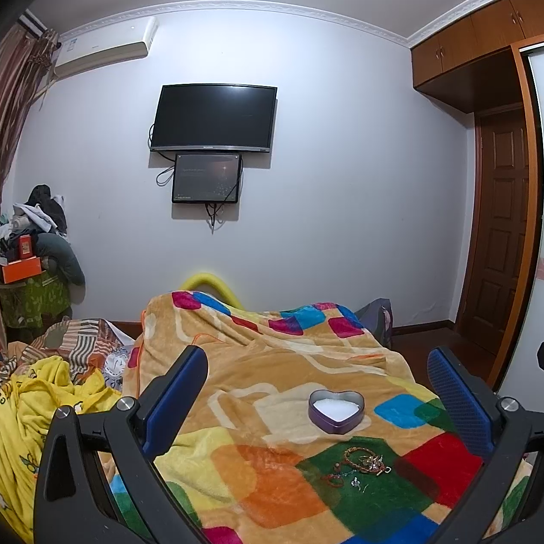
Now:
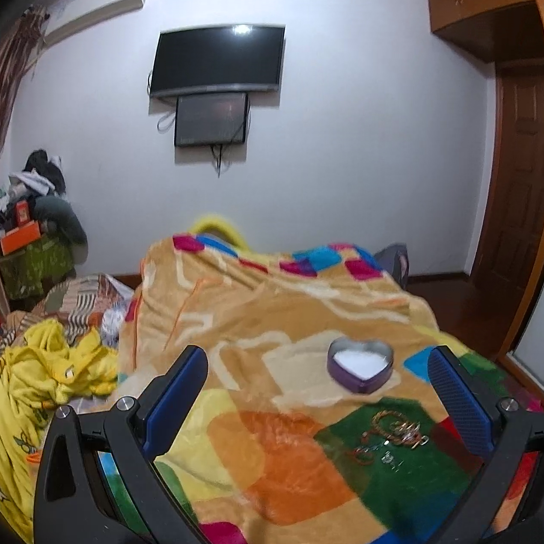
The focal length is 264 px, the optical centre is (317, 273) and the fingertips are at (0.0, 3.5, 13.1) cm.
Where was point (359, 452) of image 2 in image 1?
[332, 478]
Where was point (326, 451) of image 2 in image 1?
[305, 476]
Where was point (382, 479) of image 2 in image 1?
[351, 497]
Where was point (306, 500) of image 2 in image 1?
[288, 509]
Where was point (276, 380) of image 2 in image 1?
[265, 423]
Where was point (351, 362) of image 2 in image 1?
[328, 409]
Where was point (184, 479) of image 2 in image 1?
[191, 494]
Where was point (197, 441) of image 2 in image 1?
[203, 465]
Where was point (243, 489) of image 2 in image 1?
[239, 500]
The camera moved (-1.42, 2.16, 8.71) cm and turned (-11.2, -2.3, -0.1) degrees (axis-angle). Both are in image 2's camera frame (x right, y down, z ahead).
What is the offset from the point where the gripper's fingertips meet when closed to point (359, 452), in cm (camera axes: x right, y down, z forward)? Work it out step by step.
Same point in image 1: (332, 478)
Lens distortion: too large to triangulate
Depth by eye ≈ 23.7 cm
Right of the camera ≈ 4.6 cm
Down from the camera ≈ 19.6 cm
From the fingertips = (right, down, depth) - fingertips = (4.6, 19.6, 23.7) - (0.0, 3.5, 13.1) = (4.6, 16.1, 10.6) cm
Between the fingers? no
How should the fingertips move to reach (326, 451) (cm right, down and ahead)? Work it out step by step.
Same point in image 1: (305, 476)
Lens distortion: too large to triangulate
Depth by eye ≈ 23.1 cm
Right of the camera ≈ 1.0 cm
Down from the camera ≈ 18.7 cm
From the fingertips = (right, down, depth) - fingertips = (1.0, 18.7, 23.1) - (0.0, 3.5, 13.1) = (1.0, 15.2, 10.0) cm
Between the fingers? no
